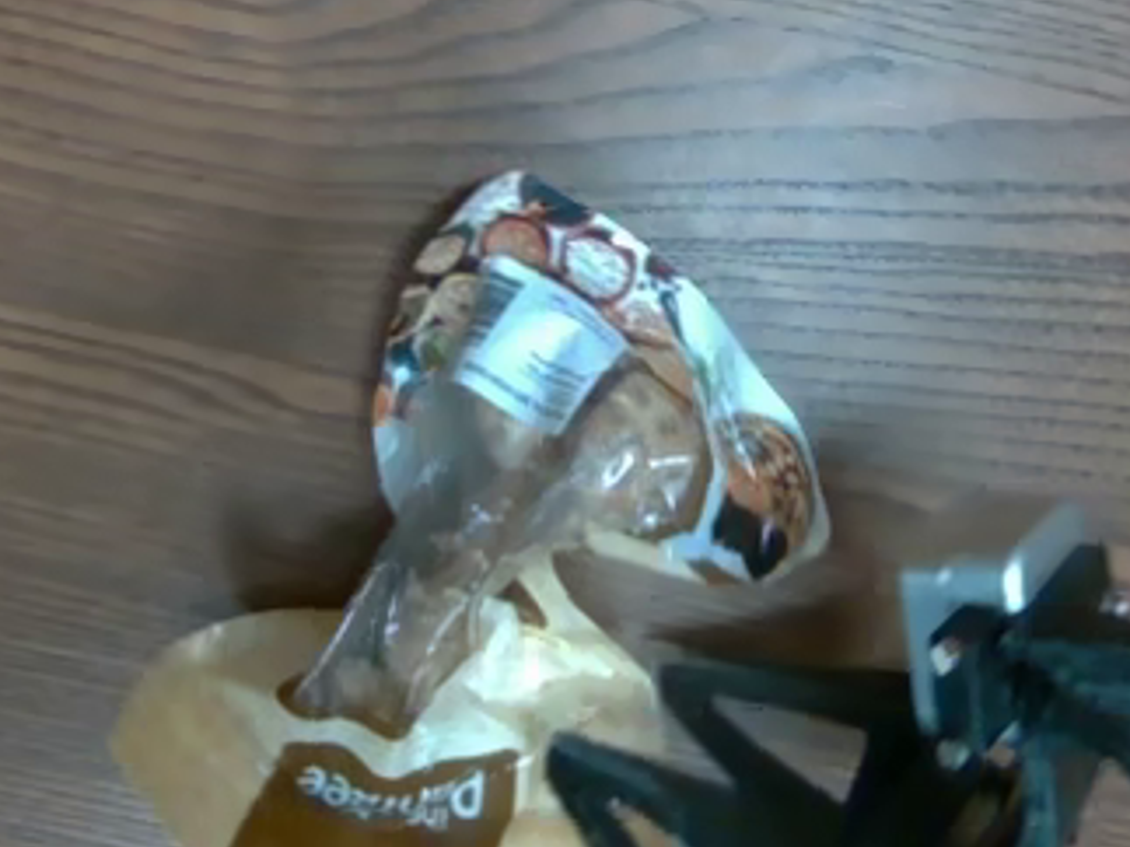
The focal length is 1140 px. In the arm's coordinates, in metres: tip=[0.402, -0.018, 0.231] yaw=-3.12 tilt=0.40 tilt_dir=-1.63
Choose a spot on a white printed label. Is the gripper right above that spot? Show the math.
White printed label: pixel (544, 344)
Spot straight below the gripper: (515, 423)
Error right in the picture ≈ 0.006 m
Error up in the picture ≈ 0.019 m
Picture right, in the arm's axes = (cos(yaw), sin(yaw)) = (cos(-3.12), sin(-3.12)) = (-1.000, -0.022)
Picture up, in the arm's axes = (-sin(yaw), cos(yaw)) = (0.022, -1.000)
Move = error right × picture right + error up × picture up = 0.006 × (-1.000, -0.022) + 0.019 × (0.022, -1.000) = (-0.006, -0.019) m
Goal = tip + move = (0.402, -0.018) + (-0.006, -0.019) = (0.396, -0.037) m
Distance to move = √((-0.006)² + (-0.019)²) = 0.01992 m
Lined up (within 0.02 m)? 0.01992 < 0.02, so yes
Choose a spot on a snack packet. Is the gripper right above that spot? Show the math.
Snack packet: pixel (334, 736)
Spot straight below the gripper: (515, 423)
Error right in the picture ≈ -0.046 m
Error up in the picture ≈ -0.079 m
Picture right, in the arm's axes = (cos(yaw), sin(yaw)) = (cos(-3.12), sin(-3.12)) = (-1.000, -0.022)
Picture up, in the arm's axes = (-sin(yaw), cos(yaw)) = (0.022, -1.000)
Move = error right × picture right + error up × picture up = -0.046 × (-1.000, -0.022) + (-0.079) × (0.022, -1.000) = (0.044, 0.080) m
Goal = tip + move = (0.402, -0.018) + (0.044, 0.080) = (0.446, 0.062) m
Distance to move = √(0.044² + 0.080²) = 0.091 m
Lined up (within 0.02 m)? 0.091 ≥ 0.02, so no
